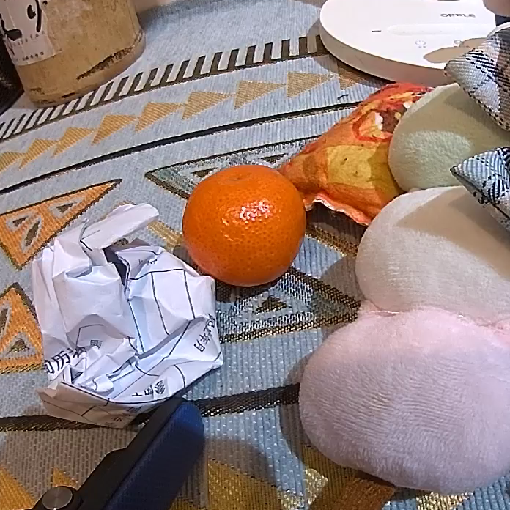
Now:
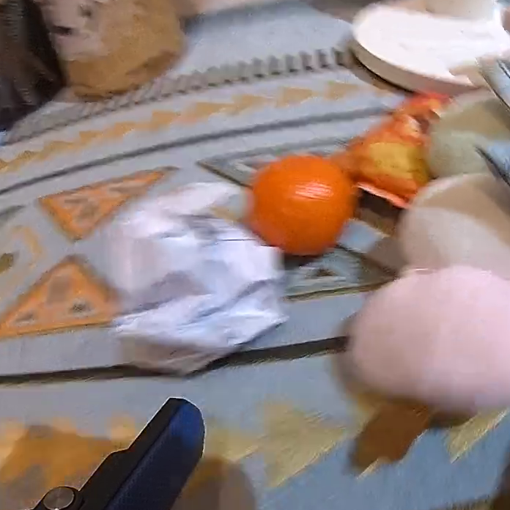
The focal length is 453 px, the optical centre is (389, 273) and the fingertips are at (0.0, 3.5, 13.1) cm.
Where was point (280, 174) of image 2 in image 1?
[220, 192]
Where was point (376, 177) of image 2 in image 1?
[333, 188]
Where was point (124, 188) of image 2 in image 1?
[69, 206]
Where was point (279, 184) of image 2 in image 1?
[217, 205]
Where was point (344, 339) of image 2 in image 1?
[295, 388]
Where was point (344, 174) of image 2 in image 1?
[296, 187]
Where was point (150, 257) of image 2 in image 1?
[64, 299]
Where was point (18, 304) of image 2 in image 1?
out of view
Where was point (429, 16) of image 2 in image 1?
out of view
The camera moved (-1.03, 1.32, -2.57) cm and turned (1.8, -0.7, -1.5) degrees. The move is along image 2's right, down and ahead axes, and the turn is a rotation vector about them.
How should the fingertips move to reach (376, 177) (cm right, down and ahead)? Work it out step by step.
In image 1: (333, 188)
Lens distortion: small
Without the rotation = (333, 188) rotated by (-1.8, 0.7, 1.5) degrees = (341, 201)
Disparity in x = 341 − 376 = -35 px
Pixels from centre = 341 − 389 = -48 px
Depth = (focal length × move right − pixels from centre × move ahead) / disparity = (453 × (-1.03) − (-48) × (-2.57)) / (-35) = (-466.59 − 123.36) / (-35) = -589.95 / (-35) = 16.9 cm
Right of the camera = (x − centre x) × depth / focal length = (376 − 389) × 16.9 / 453 = -0.5 cm
Down from the camera = (y − centre y) × depth / focal length = (177 − 273) × 16.9 / 453 = -3.6 cm
From the fingertips = (right, down, depth) − fingertips = (-0.5, -3.6, 16.9) − (0.0, 3.5, 13.1) = (-0.5, -7.1, 3.8) cm
Is that point where the fingertips would close? no
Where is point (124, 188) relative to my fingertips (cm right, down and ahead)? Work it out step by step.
In image 1: (69, 206)
Lens distortion: too large to triangulate
Depth ≈ 19.2 cm
Right of the camera ≈ -13.0 cm
Down from the camera ≈ -4.2 cm
From the fingertips = (right, down, depth) − fingertips = (-13.0, -4.2, 19.2) − (0.0, 3.5, 13.1) = (-13.0, -7.7, 6.1) cm
Is that point where the fingertips would close? no
